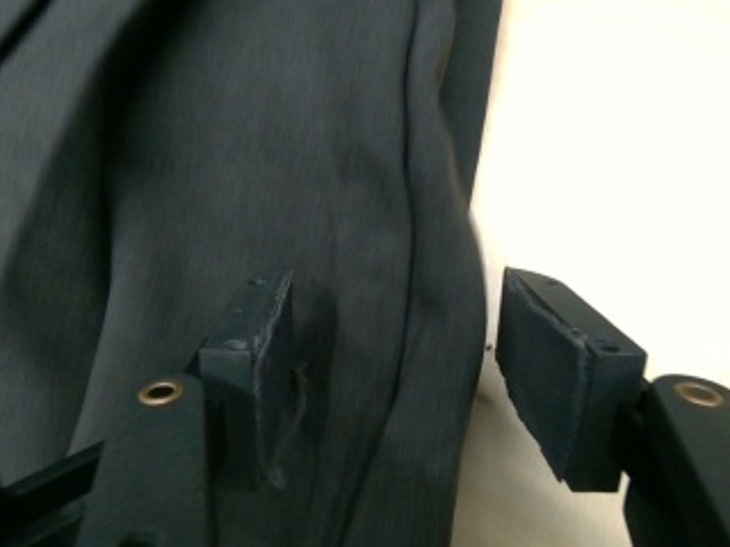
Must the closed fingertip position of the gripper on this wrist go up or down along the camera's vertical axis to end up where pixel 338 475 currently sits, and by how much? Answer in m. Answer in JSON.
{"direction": "down", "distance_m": 0.035}

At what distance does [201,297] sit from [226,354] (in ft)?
0.200

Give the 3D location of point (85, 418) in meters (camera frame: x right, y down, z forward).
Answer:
(-0.063, 0.033, 0.110)

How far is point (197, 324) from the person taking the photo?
0.409 feet

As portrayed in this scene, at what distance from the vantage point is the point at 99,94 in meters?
0.152

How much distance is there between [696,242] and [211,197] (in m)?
0.134

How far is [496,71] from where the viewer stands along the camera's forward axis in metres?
0.157

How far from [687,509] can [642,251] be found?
9.6cm

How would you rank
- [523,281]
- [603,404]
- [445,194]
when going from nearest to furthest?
[603,404]
[523,281]
[445,194]

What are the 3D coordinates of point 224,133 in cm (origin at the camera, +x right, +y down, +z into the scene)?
(-4.3, -4.3, 15.0)

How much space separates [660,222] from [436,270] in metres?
0.070

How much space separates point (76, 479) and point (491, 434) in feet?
0.266

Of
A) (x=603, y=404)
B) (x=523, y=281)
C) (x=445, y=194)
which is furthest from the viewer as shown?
(x=445, y=194)

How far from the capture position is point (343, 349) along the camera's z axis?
0.369 ft

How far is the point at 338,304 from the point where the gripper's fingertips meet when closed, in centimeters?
1.5

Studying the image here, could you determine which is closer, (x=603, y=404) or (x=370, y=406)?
(x=603, y=404)

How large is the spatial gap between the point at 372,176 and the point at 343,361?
0.055 metres

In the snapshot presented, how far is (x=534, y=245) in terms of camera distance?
141 millimetres

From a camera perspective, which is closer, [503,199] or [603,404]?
[603,404]

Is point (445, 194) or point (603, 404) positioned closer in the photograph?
point (603, 404)

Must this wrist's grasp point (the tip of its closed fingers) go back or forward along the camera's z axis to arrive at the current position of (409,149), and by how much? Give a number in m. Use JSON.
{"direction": "forward", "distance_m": 0.026}

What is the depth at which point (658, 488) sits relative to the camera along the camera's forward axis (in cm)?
6.4

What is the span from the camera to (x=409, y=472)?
0.311 feet

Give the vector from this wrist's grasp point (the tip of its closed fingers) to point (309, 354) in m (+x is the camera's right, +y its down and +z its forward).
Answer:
(-0.019, 0.012, 0.002)

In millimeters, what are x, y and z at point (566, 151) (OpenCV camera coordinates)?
(60, -36, 148)

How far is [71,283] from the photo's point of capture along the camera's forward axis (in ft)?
0.430

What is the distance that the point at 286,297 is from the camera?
91 millimetres
